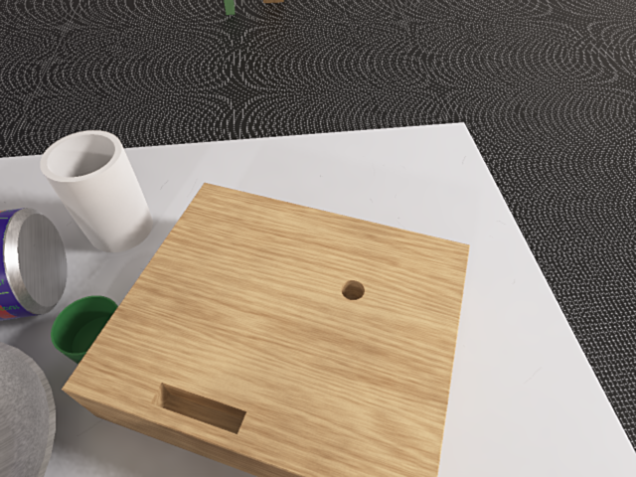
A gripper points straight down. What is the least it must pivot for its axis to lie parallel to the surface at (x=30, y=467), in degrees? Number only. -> 53
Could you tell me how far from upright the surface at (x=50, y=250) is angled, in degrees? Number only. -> 0
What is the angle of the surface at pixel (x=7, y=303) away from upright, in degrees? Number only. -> 9
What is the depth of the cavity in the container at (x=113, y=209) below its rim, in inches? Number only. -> 2.6
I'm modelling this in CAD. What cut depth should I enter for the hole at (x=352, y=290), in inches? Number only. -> 0.7
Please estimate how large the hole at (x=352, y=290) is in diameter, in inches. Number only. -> 0.5
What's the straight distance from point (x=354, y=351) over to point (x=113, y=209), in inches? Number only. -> 7.1
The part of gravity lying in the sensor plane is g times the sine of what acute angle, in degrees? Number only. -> 39
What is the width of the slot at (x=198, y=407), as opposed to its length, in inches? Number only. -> 0.4
